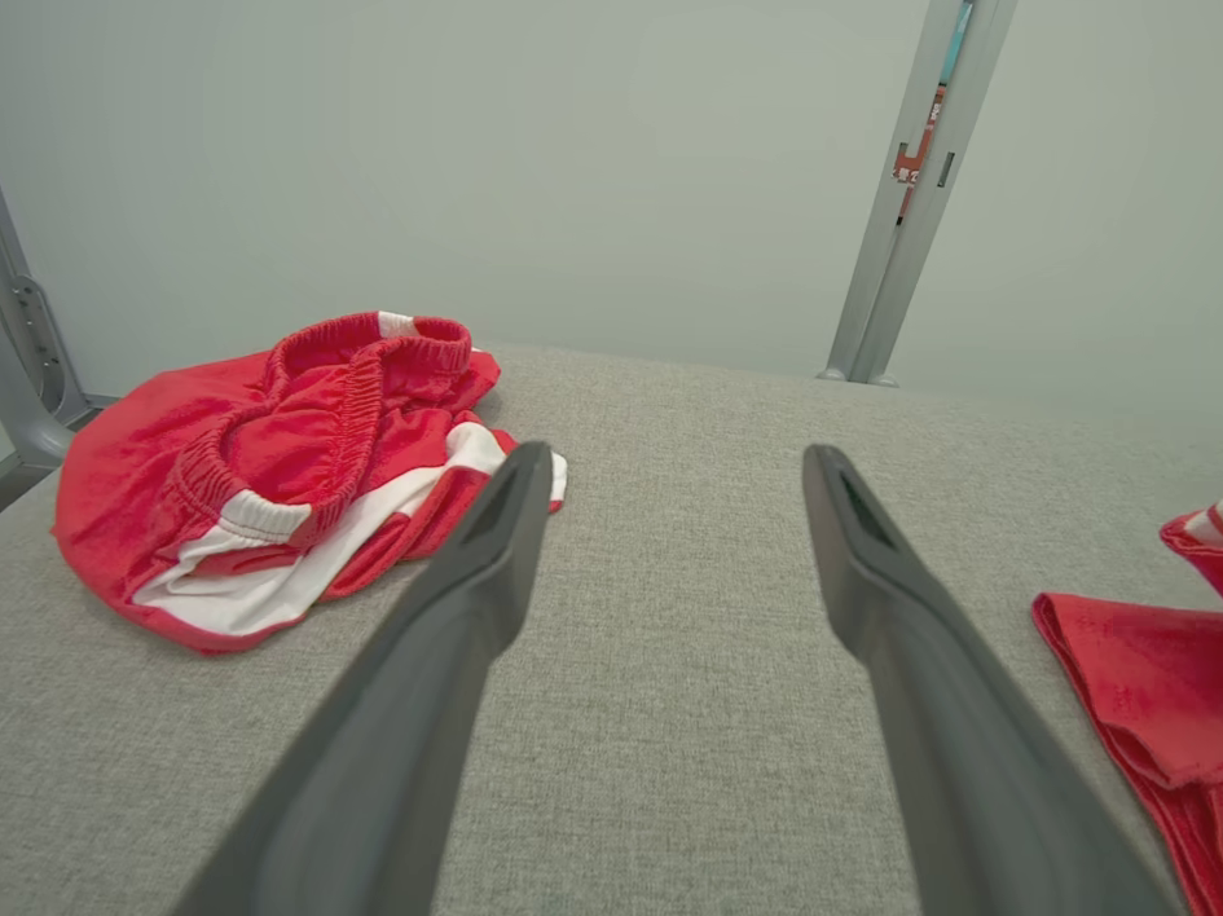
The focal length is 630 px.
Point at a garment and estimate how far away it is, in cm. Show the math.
Location: (286, 467)
Opposite edges: (79, 576), (493, 361)
Size in pixels = sqrt((493 - 79)**2 + (576 - 361)**2) = 466 px
True size ~ 19.4 cm
Distance from the camera = focal length * true size / size in pixels = 630 * 19.4 / 466 = 26.2 cm
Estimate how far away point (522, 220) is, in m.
0.681
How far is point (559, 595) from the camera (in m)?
0.248
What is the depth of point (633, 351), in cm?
75.6
